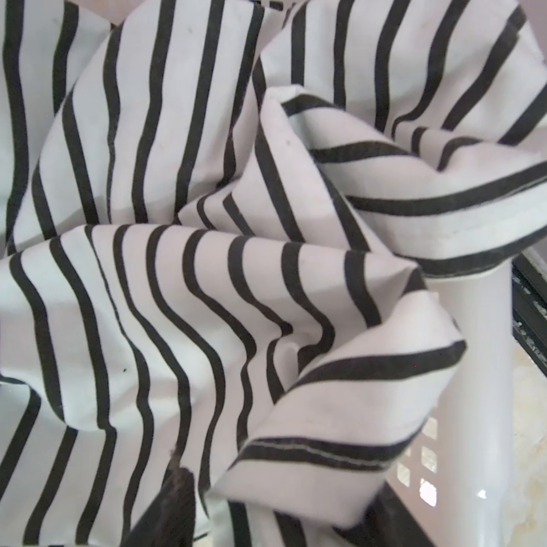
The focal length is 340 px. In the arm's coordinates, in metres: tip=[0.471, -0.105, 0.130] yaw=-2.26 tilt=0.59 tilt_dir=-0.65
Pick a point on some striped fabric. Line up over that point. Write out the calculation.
Striped fabric: pixel (160, 207)
Going straight down, the gripper lands at: (275, 402)
Error right in the picture ≈ -0.046 m
Error up in the picture ≈ 0.088 m
Picture right, in the arm's axes = (cos(yaw), sin(yaw)) = (cos(-2.26), sin(-2.26)) = (-0.636, -0.772)
Picture up, in the arm's axes = (-sin(yaw), cos(yaw)) = (0.772, -0.636)
Move = error right × picture right + error up × picture up = -0.046 × (-0.636, -0.772) + 0.088 × (0.772, -0.636) = (0.097, -0.020) m
Goal = tip + move = (0.471, -0.105) + (0.097, -0.020) = (0.568, -0.125) m
Distance to move = √(0.097² + (-0.020)²) = 0.099 m
Lined up to begin with (within 0.02 m)? 0.099 ≥ 0.02, so no
